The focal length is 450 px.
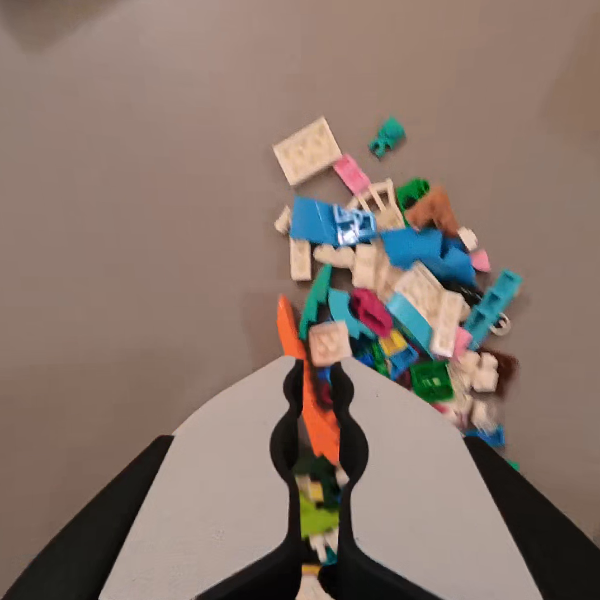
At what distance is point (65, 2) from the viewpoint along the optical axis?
231 mm

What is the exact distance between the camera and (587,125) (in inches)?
7.18

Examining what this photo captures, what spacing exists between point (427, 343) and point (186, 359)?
0.11m

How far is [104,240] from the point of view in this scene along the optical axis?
8.73 inches

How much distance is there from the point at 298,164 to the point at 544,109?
96 millimetres

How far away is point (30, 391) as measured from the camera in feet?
0.74

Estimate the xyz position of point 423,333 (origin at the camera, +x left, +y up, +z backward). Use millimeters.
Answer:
(-49, -15, -176)

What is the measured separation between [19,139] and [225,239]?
0.11 metres

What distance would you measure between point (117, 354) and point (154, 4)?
15.0 centimetres

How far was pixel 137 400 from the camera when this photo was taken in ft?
0.70

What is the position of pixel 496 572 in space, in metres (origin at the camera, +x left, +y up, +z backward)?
(-0.030, -0.041, -0.060)

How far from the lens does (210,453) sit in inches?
3.42

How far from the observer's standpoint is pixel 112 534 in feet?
0.23

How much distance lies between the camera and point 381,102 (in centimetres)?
19.9

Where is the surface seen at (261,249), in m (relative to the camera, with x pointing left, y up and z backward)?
(0.016, 0.019, -0.206)

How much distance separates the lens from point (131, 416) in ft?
0.70
